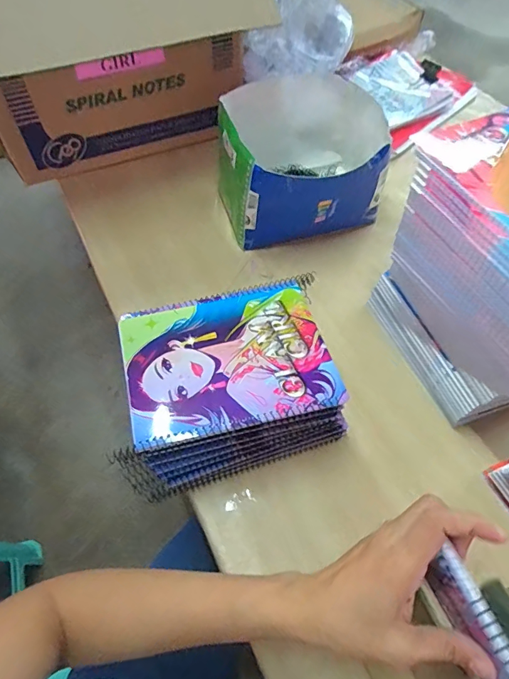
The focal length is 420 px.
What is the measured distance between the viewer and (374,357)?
0.547 metres

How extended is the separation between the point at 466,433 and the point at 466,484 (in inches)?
2.50

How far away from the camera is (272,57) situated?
0.797 meters

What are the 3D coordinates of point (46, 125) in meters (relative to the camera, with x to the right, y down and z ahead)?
(-0.337, -0.342, 0.675)

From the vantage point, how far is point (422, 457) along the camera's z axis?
0.476 m

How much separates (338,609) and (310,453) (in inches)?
7.97

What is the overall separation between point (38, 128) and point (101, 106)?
0.110 metres

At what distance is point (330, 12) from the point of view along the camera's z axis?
2.674 feet

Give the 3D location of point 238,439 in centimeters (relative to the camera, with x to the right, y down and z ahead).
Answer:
(-1.6, 9.9, 39.7)

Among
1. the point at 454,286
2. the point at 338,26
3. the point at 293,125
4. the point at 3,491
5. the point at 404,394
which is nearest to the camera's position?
the point at 454,286

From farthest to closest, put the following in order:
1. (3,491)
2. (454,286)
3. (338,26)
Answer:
1. (3,491)
2. (338,26)
3. (454,286)

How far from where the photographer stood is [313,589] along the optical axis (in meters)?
0.284

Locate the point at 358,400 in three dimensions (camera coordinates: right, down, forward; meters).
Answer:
(0.125, 0.077, 0.511)

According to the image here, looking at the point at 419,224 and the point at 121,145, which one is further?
the point at 121,145

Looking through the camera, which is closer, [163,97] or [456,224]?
[456,224]

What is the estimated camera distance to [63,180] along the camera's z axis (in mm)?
759

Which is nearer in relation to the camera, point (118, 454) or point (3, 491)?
point (118, 454)

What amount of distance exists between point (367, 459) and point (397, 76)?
2.589 ft

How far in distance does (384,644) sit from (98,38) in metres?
0.753

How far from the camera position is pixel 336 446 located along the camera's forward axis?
0.470 meters

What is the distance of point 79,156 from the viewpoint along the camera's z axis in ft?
2.465

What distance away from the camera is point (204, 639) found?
29.7 cm

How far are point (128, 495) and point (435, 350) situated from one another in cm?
114.9
